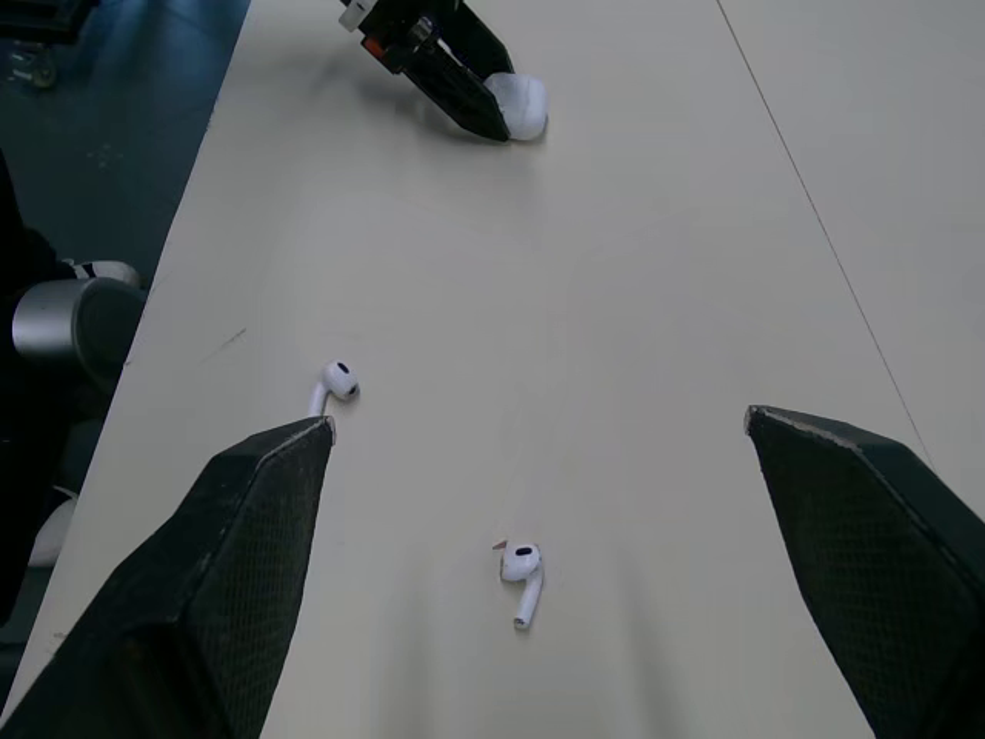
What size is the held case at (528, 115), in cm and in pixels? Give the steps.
Actual span ~ 4.5 cm
Edge pixels: (509, 74), (539, 138)
Apparent span = sqrt((539 - 509)**2 + (138 - 74)**2) = 71 px
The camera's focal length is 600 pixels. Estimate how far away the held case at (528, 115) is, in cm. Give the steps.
Distance = focal length * actual span / apparent span = 600 * 4.5 / 71 = 38.0 cm
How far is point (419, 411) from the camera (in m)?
0.266
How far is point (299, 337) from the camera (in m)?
0.278
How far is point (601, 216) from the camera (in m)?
0.351
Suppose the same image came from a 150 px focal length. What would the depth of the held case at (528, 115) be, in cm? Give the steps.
Distance = focal length * actual span / apparent span = 150 * 4.5 / 71 = 9.5 cm
